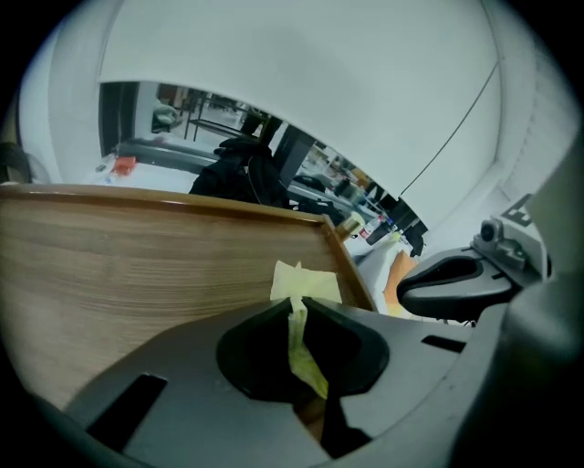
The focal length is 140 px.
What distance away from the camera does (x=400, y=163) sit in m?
0.643

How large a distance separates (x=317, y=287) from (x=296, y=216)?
8.5 cm

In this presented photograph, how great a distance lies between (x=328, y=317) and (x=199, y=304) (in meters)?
0.084

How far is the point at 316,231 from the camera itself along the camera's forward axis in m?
0.184

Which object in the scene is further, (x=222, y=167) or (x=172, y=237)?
(x=222, y=167)

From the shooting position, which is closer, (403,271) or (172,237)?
(172,237)

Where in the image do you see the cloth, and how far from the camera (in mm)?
[306, 278], 127 mm

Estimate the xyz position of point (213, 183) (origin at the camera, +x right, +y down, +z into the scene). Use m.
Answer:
(-0.290, -0.174, 0.437)

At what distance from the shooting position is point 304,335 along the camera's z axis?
3.66 inches

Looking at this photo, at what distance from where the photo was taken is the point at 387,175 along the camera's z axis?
70.3 cm

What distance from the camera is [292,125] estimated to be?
43.2 cm

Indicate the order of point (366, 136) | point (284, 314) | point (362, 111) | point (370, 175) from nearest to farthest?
point (284, 314) → point (362, 111) → point (366, 136) → point (370, 175)

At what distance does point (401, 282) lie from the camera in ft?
0.358

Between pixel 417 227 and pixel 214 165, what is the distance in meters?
2.711

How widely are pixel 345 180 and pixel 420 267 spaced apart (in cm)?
129.9

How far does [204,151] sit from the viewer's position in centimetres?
63.6

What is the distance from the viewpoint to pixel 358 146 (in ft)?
1.765

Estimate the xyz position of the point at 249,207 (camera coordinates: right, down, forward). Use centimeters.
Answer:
(-4.5, -2.4, 13.4)
